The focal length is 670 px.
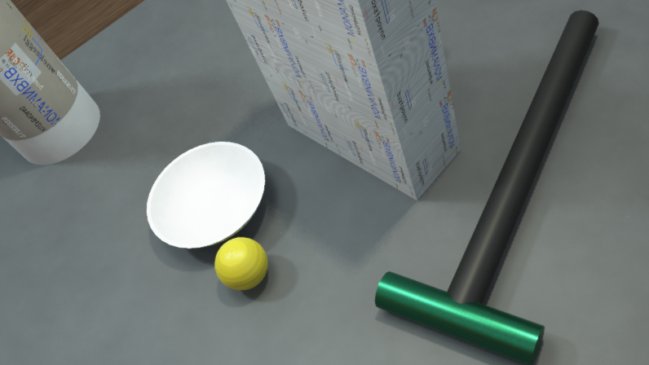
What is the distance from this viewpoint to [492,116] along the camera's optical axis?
54.6 centimetres

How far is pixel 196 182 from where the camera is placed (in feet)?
1.915

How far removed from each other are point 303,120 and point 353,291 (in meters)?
0.156

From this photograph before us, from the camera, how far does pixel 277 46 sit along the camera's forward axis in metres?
0.483

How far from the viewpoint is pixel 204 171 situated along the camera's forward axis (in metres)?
0.584

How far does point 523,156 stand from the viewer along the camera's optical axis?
1.596 feet

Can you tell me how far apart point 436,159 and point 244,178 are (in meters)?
0.166

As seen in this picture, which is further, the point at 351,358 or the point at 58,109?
the point at 58,109

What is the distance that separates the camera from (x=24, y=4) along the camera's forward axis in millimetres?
2335

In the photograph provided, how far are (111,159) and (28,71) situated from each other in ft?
0.350

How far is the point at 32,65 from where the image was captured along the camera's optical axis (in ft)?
1.927

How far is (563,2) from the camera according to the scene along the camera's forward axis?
0.596m

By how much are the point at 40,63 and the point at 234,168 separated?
0.198 meters

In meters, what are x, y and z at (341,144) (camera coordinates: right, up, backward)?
(0.014, 0.031, -0.544)

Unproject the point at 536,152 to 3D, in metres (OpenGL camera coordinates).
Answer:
(0.157, 0.022, -0.490)

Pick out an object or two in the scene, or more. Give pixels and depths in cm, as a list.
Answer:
- ball (241, 263): 48.8 cm
- bowl (205, 195): 57.7 cm
- hammer (498, 223): 46.3 cm

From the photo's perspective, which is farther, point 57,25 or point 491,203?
point 57,25

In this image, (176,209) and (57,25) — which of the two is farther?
(57,25)
